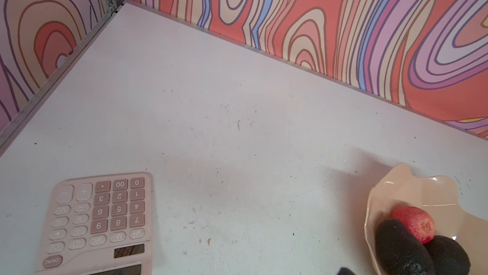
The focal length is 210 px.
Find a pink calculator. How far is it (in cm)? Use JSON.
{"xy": [95, 236], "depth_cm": 24.8}
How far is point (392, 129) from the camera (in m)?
0.478
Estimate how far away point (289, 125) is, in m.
0.417
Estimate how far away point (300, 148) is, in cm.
39.9
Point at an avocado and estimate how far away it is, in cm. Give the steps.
Location: (401, 254)
Edges: (386, 272), (420, 242)
Size in pixels = √((420 − 386)² + (272 − 242)²) = 45 px
Real size ≈ 6.1 cm
Depth = focal length × real size / size in pixels = 210 × 6.1 / 45 = 28.5 cm
